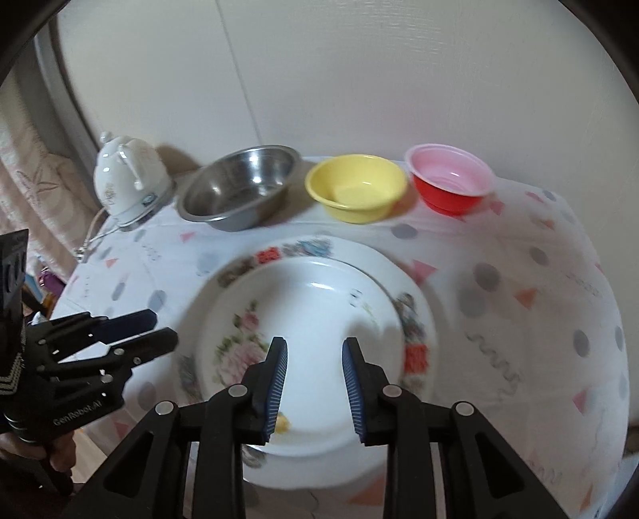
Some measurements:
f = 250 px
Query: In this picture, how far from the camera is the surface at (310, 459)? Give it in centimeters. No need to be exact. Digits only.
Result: 12
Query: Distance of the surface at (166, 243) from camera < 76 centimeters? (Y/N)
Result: Y.
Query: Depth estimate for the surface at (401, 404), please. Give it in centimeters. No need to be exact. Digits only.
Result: 7
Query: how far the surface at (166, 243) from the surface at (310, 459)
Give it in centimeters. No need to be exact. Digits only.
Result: 34
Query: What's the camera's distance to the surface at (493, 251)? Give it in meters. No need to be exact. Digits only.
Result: 0.22
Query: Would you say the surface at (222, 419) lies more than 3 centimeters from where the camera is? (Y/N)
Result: Y.
